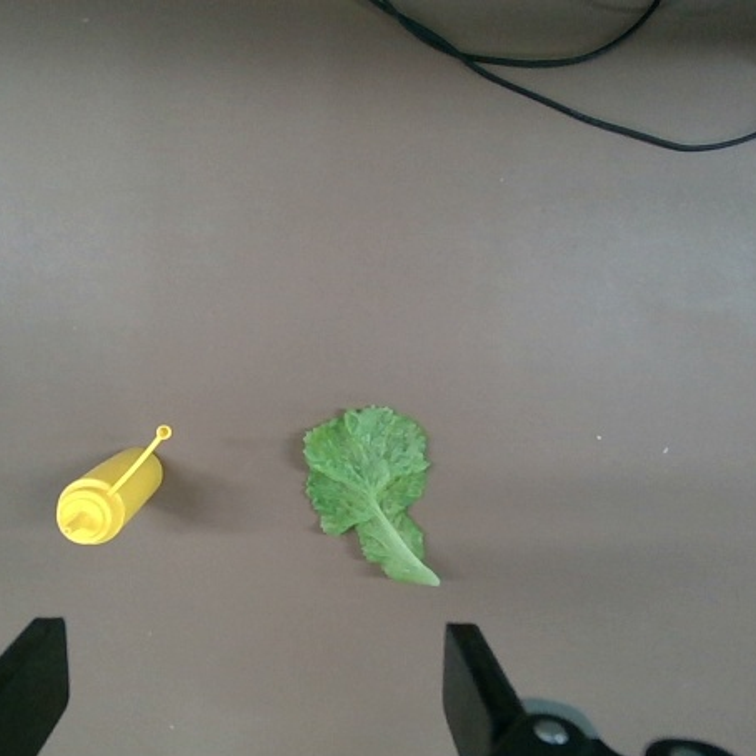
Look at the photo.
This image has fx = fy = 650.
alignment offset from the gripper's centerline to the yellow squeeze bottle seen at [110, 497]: left 12.0 cm, down 3.8 cm
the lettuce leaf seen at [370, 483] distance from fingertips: 41.1 cm
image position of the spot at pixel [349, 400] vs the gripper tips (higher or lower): higher
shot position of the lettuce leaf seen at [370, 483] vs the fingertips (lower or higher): higher
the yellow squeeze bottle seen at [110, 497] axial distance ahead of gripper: 27.9 cm
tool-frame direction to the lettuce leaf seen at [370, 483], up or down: down
